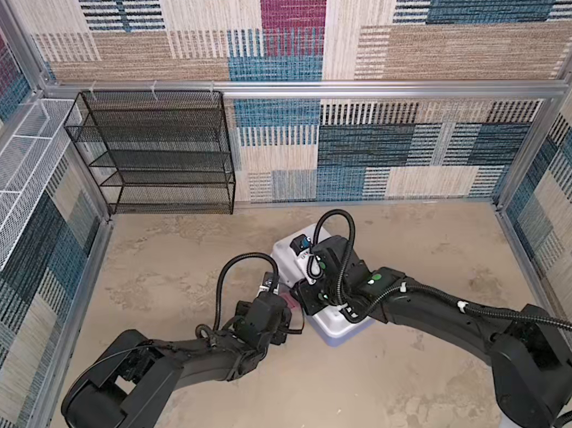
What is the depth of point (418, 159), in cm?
117.0
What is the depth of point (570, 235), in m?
0.982
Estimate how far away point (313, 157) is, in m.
1.156
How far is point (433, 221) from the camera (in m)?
1.194
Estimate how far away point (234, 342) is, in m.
0.691
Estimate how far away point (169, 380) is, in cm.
48.2
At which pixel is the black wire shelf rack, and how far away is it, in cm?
(150, 152), 112.6 cm
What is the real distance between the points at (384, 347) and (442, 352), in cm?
13.0
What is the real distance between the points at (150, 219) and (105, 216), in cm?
14.9
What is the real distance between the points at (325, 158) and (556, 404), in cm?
82.4
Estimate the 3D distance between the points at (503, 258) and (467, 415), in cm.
46.1
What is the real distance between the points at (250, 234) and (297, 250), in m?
0.396
